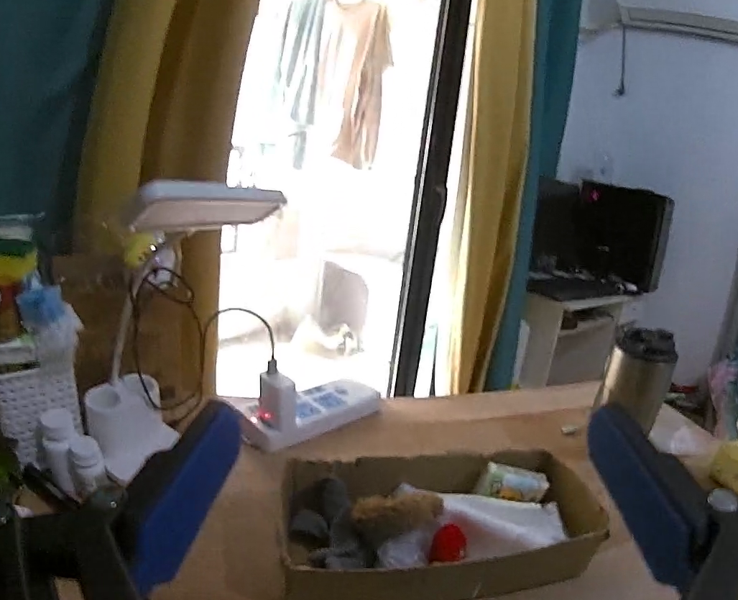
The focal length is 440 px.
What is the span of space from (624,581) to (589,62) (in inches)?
93.77

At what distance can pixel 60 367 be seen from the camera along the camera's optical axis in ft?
1.13

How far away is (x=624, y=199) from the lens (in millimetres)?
1678

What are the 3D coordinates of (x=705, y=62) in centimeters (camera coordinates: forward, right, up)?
(147.5, 165.0, 118.8)

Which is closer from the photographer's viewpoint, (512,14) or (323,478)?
(323,478)

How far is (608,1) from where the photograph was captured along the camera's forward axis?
5.484 feet

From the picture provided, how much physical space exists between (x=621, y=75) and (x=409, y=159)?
4.616ft

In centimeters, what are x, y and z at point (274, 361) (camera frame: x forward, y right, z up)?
(47.6, -10.5, -6.7)

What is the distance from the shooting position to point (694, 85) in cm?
154.2

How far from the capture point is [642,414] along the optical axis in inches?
17.15

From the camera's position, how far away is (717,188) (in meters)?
1.56

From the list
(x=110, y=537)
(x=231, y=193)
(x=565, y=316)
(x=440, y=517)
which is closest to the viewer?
(x=110, y=537)

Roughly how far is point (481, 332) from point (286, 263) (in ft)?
3.60

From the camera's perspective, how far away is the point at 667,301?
1.79m

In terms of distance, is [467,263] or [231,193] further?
[467,263]

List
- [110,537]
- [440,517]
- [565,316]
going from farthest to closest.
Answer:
[565,316] → [440,517] → [110,537]

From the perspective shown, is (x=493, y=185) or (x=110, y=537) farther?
(x=493, y=185)

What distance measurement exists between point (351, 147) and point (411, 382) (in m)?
0.94

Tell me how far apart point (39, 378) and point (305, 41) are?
4.991 feet

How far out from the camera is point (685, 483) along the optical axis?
69mm

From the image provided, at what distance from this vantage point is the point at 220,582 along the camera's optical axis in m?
0.28

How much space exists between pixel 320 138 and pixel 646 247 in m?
1.45

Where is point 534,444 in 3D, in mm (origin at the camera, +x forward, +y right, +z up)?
(518, 210, -189)
